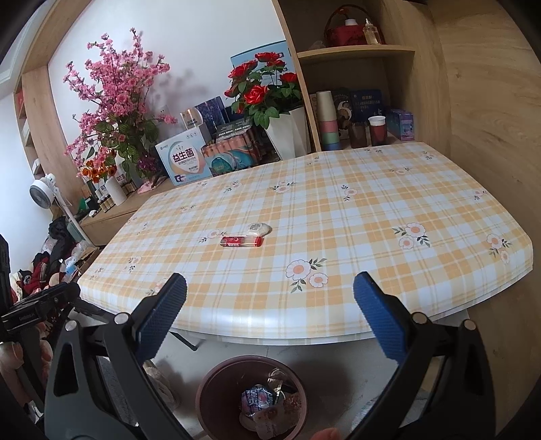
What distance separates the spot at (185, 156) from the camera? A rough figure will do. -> 0.87m
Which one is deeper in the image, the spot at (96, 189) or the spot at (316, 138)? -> the spot at (96, 189)
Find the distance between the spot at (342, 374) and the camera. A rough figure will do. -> 0.50m
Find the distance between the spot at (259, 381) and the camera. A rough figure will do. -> 0.50m
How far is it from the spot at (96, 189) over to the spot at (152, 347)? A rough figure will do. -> 2.00m
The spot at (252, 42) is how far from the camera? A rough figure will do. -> 0.75m
